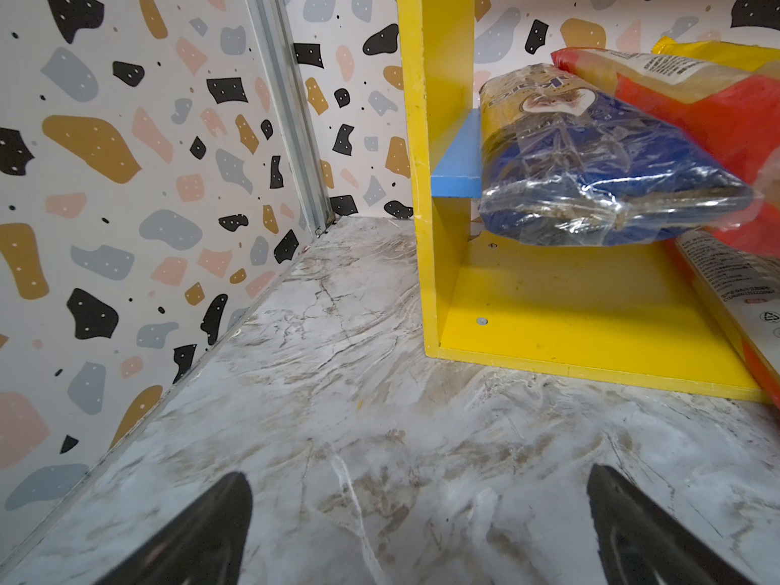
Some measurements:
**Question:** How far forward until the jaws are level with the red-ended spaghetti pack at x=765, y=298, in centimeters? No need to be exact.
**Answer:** 16

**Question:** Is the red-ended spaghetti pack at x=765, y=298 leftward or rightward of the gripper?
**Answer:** right

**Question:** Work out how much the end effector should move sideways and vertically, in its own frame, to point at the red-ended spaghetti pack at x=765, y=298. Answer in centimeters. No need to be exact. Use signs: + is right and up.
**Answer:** (26, -2)

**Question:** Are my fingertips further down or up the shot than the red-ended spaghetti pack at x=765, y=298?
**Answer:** down

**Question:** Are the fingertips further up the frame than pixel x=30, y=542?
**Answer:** yes

